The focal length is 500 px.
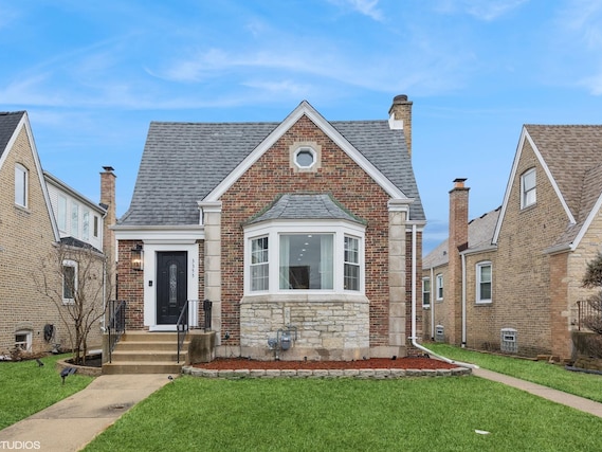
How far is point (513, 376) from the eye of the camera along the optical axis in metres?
11.6

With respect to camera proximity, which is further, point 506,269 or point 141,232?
point 506,269

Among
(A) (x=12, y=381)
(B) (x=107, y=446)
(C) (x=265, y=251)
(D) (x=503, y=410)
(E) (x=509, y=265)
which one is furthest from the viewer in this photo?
(E) (x=509, y=265)

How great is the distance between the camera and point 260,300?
488 inches

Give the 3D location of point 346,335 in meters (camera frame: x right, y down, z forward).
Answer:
(1.11, 2.67, 12.22)

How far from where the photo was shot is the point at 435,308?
2579 centimetres

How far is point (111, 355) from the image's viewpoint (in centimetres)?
1139

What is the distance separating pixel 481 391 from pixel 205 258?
7.39 m

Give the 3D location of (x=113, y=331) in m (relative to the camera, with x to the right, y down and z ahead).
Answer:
(-4.56, 2.58, 12.07)

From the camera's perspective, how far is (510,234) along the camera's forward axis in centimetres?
1858

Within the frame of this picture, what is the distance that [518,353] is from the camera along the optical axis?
682 inches

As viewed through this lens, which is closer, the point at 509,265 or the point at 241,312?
the point at 241,312

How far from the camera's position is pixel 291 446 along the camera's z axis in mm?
5753

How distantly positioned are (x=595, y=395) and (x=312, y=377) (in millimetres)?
5204

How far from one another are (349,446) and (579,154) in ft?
48.2

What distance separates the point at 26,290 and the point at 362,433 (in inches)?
558

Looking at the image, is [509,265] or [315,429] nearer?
[315,429]

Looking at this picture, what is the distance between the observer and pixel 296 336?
39.7 ft

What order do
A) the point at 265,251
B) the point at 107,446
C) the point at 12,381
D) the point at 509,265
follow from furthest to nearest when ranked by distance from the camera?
the point at 509,265 → the point at 265,251 → the point at 12,381 → the point at 107,446

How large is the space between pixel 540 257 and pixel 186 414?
13289 mm

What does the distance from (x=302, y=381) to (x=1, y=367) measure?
812 cm

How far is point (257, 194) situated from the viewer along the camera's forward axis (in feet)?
43.9

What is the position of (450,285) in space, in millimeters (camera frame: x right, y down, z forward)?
(6752, 2682, 22659)
